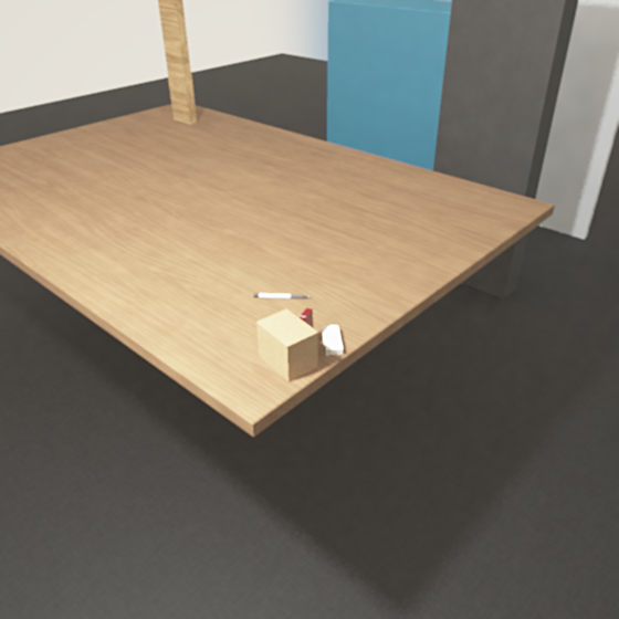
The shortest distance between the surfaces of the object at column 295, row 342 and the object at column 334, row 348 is 3 centimetres.
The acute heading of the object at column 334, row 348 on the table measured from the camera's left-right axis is 86 deg.
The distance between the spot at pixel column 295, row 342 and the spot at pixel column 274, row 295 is 26 centimetres.
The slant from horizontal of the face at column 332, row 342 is 0 deg.
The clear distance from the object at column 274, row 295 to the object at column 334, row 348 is 11 centimetres.
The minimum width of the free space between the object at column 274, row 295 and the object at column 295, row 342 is 15 centimetres.
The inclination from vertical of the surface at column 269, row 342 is 0 deg.
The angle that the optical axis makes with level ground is 34 deg.
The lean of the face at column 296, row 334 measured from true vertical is 88 deg.
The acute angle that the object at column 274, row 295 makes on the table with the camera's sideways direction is 4 deg.
